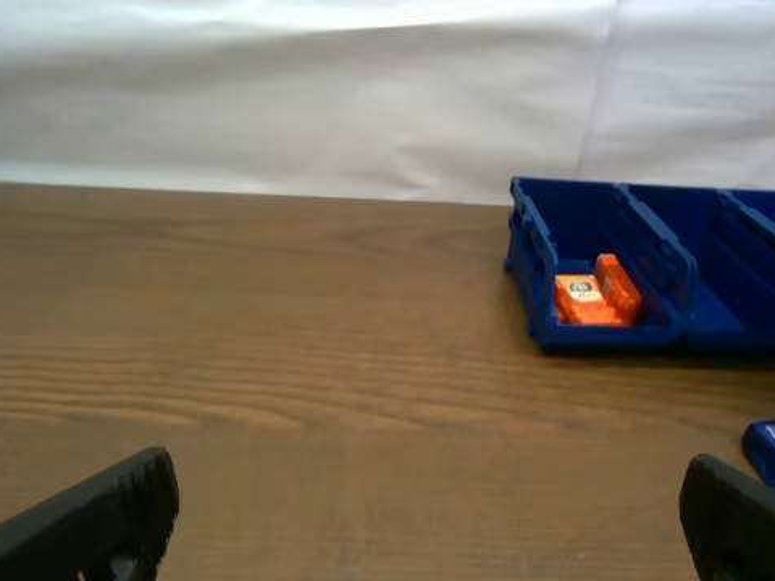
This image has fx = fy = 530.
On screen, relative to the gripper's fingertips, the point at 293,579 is lower.
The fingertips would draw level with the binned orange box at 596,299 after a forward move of 288 millimeters.
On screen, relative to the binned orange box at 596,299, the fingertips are lower.
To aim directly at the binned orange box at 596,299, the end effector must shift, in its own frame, down.
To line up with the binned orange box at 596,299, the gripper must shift right.
